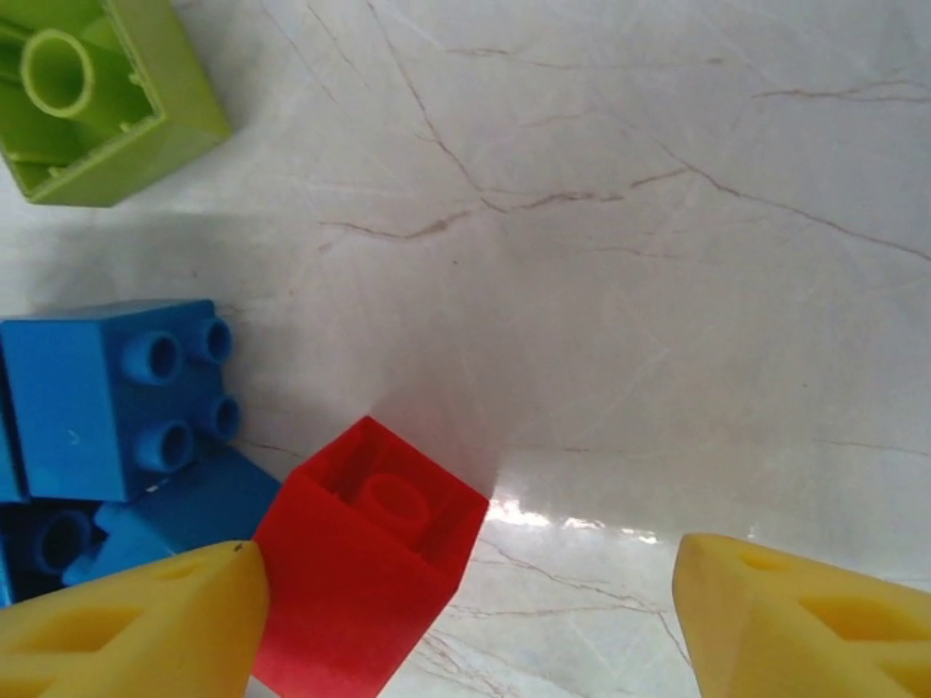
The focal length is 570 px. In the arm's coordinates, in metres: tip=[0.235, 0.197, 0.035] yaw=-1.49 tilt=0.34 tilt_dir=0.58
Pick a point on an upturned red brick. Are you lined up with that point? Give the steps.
Upturned red brick: at (364, 575)
Spot straight below the gripper: (473, 549)
Error right in the picture ≈ -0.017 m
Error up in the picture ≈ -0.001 m
Picture right, in the arm's axes = (cos(yaw), sin(yaw)) = (cos(-1.49), sin(-1.49)) = (0.081, -0.997)
Picture up, in the arm's axes = (-sin(yaw), cos(yaw)) = (0.997, 0.081)
Move = error right × picture right + error up × picture up = -0.017 × (0.081, -0.997) + (-0.001) × (0.997, 0.081) = (-0.002, 0.017) m
Target = tip + move = (0.235, 0.197) + (-0.002, 0.017) = (0.233, 0.214) m
Distance to move = √((-0.002)² + 0.017²) = 0.017 m
Lined up (within 0.02 m)? 0.017 < 0.02, so yes
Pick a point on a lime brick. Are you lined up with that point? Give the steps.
Lime brick: at (102, 95)
Spot straight below the gripper: (473, 549)
Error right in the picture ≈ -0.062 m
Error up in the picture ≈ 0.077 m
Picture right, in the arm's axes = (cos(yaw), sin(yaw)) = (cos(-1.49), sin(-1.49)) = (0.081, -0.997)
Picture up, in the arm's axes = (-sin(yaw), cos(yaw)) = (0.997, 0.081)
Move = error right × picture right + error up × picture up = -0.062 × (0.081, -0.997) + 0.077 × (0.997, 0.081) = (0.072, 0.068) m
Target = tip + move = (0.235, 0.197) + (0.072, 0.068) = (0.307, 0.265) m
Distance to move = √(0.072² + 0.068²) = 0.099 m
Lined up (within 0.02 m)? 0.099 ≥ 0.02, so no
